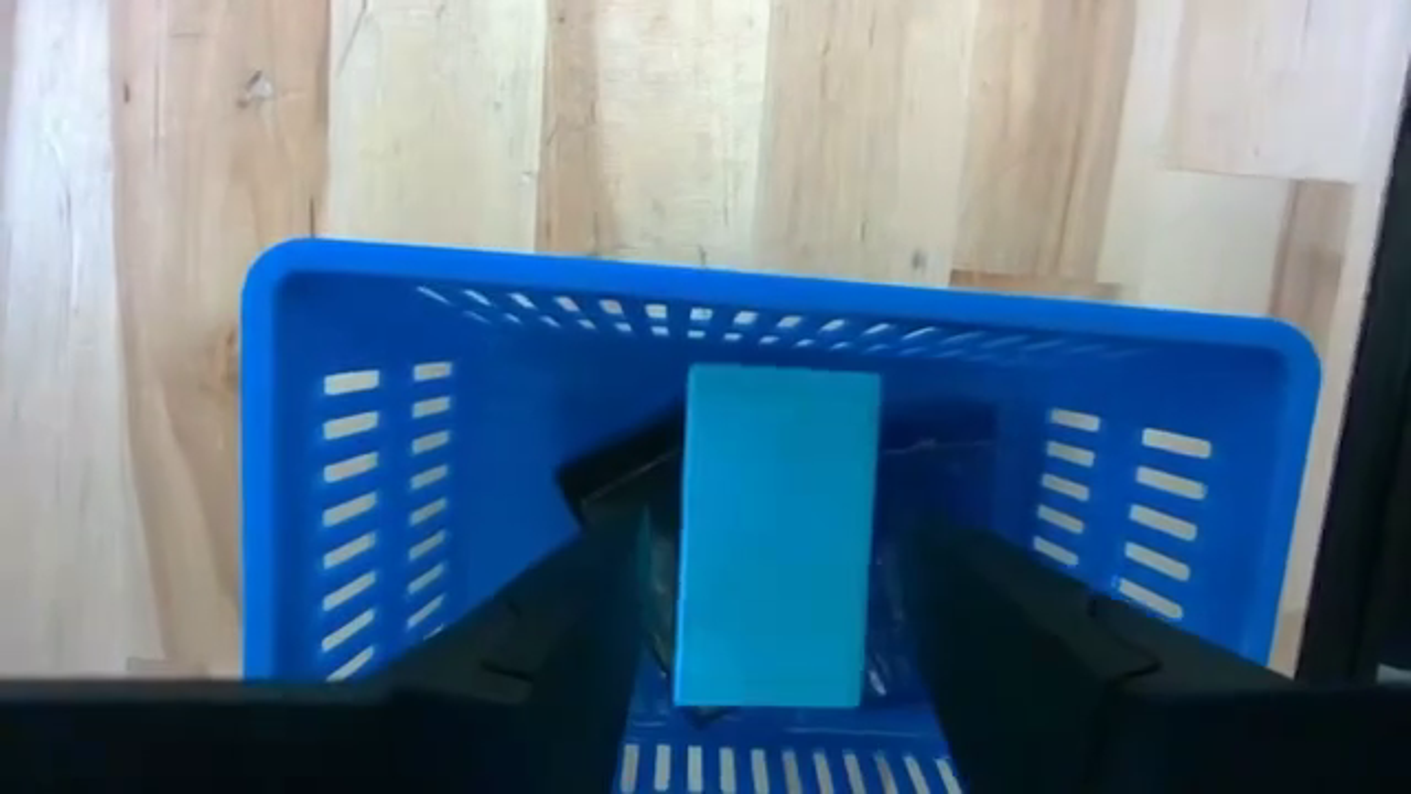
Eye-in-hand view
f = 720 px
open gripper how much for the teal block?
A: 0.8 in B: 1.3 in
B: 1.3 in
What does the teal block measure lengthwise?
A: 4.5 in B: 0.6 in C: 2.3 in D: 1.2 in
C: 2.3 in
